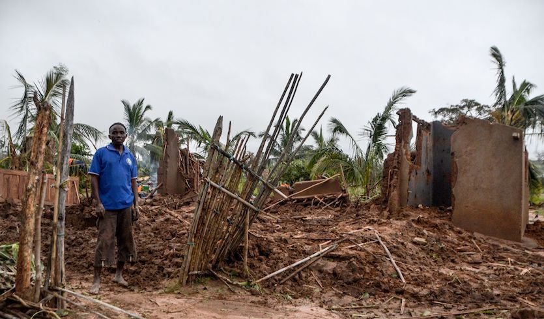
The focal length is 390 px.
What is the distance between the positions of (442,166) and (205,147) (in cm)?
826

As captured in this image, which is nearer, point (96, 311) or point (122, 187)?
point (96, 311)

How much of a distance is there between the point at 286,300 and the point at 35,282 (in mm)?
2173

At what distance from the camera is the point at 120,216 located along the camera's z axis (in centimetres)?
382

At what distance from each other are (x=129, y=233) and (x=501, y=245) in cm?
564

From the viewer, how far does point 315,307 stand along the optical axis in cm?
368

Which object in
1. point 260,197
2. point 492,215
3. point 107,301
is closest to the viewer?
point 107,301

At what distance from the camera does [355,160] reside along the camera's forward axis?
13.4 m

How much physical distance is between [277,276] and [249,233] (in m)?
0.84

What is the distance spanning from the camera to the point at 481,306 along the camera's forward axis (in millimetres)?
3816

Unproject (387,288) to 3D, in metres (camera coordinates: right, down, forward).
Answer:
(1.23, 1.38, 4.21)

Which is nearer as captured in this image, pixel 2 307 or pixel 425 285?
pixel 2 307

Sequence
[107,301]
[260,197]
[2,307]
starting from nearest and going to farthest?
[2,307]
[107,301]
[260,197]

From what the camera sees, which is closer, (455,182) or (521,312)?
(521,312)

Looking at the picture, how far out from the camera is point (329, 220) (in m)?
8.02

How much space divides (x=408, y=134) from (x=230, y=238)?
4.91m

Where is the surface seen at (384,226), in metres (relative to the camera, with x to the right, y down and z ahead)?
(1.85, 1.09, 6.46)

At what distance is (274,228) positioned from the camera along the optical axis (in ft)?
22.3

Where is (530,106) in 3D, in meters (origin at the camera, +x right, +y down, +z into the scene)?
(10.60, -2.19, 16.12)

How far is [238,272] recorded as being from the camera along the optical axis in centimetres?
430

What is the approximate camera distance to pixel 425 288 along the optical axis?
4293 mm

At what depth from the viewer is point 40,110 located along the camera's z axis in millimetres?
2660

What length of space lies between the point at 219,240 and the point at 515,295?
3142 mm
